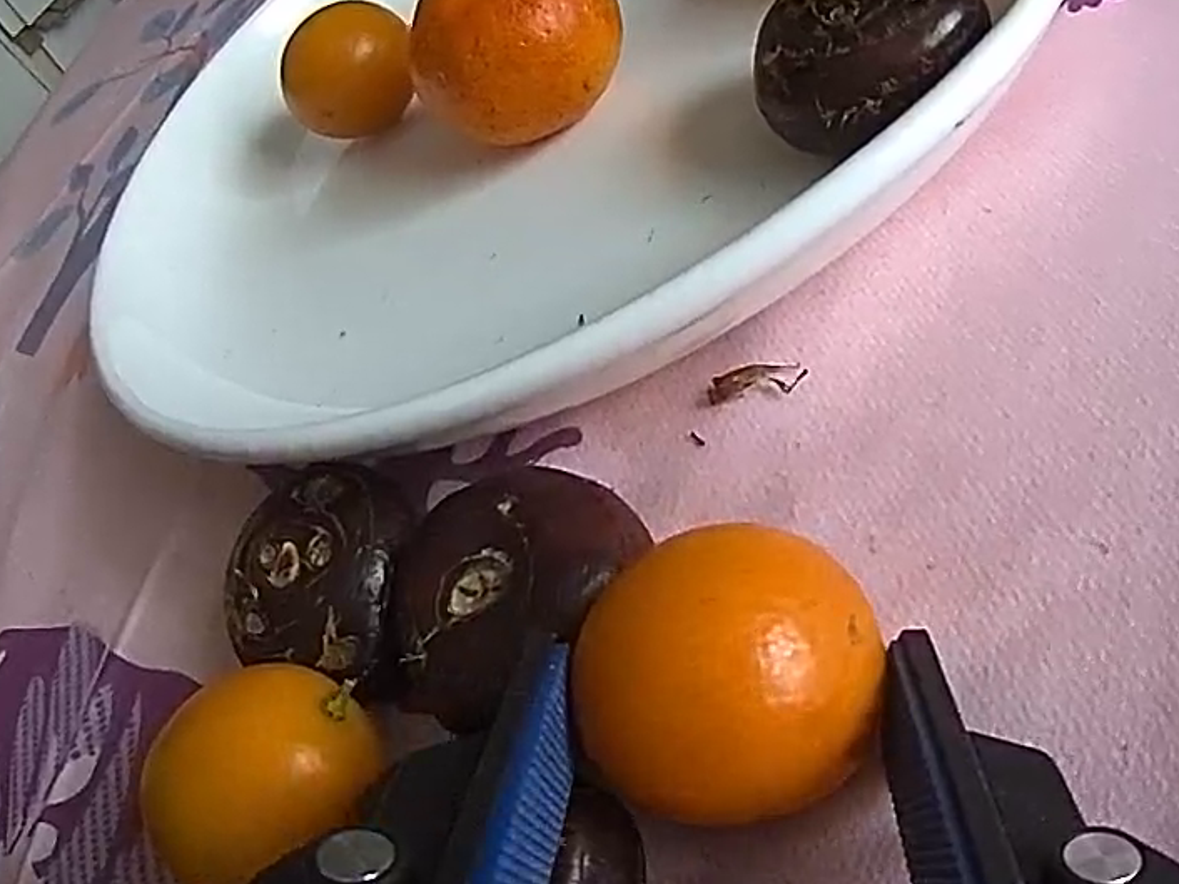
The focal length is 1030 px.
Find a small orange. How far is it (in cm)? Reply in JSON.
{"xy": [730, 657], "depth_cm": 10.6}
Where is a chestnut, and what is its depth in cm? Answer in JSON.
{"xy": [508, 560], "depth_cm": 14.0}
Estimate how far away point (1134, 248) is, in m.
0.15
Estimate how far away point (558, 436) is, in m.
0.17
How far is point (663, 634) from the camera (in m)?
0.11
